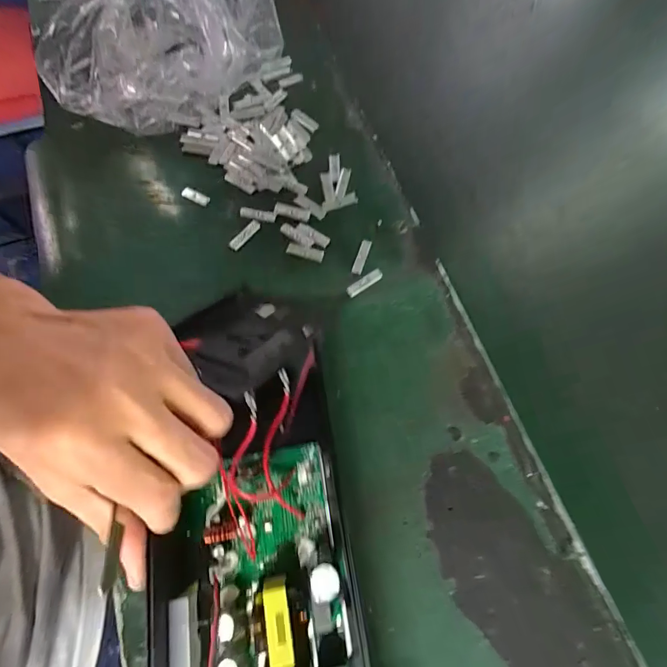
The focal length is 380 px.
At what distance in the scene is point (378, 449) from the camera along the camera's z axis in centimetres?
25.8

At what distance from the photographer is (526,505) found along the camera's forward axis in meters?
0.248

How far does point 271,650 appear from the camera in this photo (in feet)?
0.620

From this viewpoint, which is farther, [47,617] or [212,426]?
[47,617]

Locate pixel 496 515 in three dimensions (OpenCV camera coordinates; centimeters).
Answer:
(10.5, 11.7, 24.6)

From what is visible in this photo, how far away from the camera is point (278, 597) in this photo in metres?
0.198

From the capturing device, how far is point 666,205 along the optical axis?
0.780 metres

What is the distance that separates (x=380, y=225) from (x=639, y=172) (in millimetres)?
780

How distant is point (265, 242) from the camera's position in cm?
31.4

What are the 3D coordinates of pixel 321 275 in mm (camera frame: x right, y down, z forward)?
(-9, -45, 300)

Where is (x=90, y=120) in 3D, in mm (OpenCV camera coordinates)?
(-211, -185, 331)

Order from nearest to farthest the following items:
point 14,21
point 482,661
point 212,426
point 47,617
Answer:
point 212,426, point 482,661, point 47,617, point 14,21

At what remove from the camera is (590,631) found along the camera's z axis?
22.6cm

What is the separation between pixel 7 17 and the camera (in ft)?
1.943

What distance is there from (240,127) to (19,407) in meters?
0.296

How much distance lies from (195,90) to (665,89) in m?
0.948

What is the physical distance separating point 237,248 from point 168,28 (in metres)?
0.225

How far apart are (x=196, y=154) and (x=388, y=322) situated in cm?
22.7

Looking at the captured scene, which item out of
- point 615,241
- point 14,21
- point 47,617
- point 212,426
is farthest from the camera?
point 615,241

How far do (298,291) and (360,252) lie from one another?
0.060 m

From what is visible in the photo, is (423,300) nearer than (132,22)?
Yes

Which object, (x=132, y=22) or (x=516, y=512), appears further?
(x=132, y=22)

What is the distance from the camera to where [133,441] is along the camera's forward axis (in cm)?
15.4
